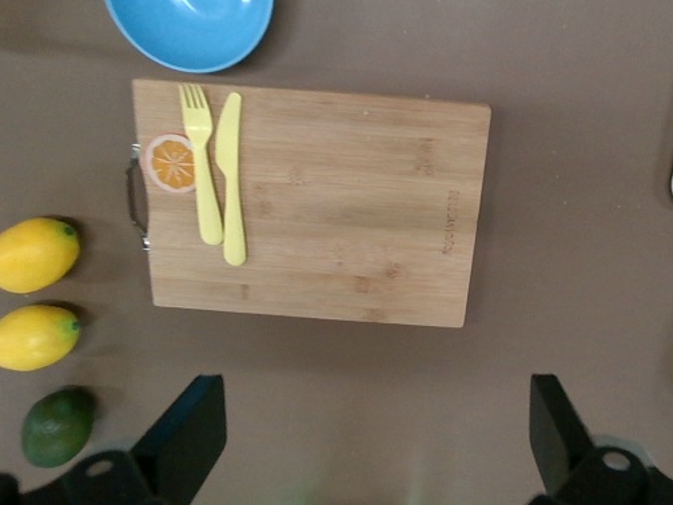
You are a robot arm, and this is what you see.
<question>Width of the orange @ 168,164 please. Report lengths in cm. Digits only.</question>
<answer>4.7</answer>
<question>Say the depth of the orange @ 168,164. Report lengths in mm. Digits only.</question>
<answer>489</answer>
